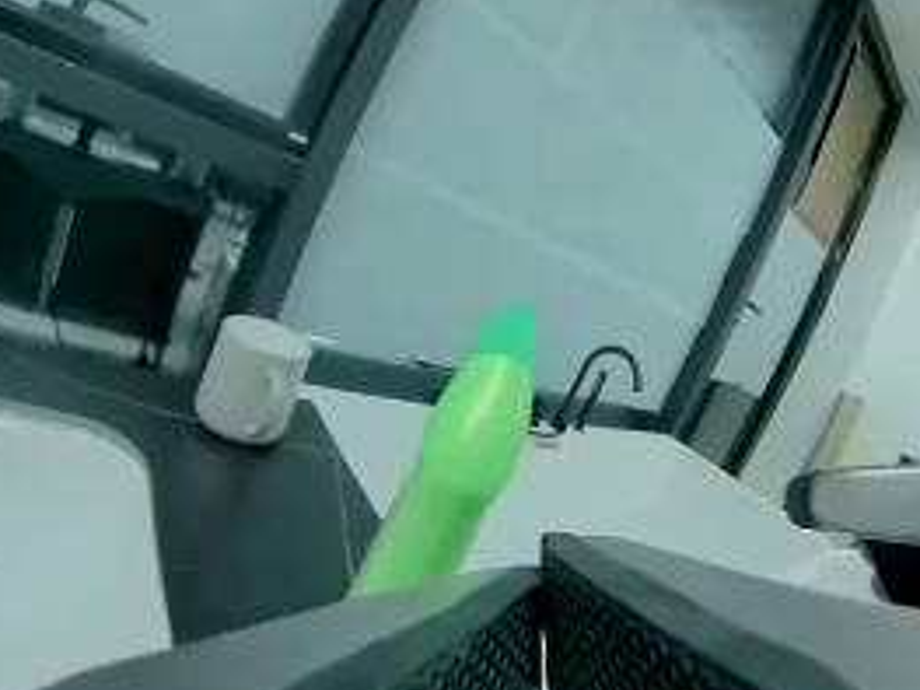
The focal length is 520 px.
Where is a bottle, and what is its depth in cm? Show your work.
Pixel: (449, 488)
Opposite edges: (420, 440), (509, 481)
Size in pixels = sqrt((509 - 420)^2 + (481 - 440)^2) = 98 px
Real size ≈ 3.9 cm
Distance = focal length * real size / size in pixels = 520 * 3.9 / 98 = 20.7 cm
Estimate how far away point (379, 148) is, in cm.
101.5
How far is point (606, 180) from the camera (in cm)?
142.3
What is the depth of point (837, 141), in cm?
215.4
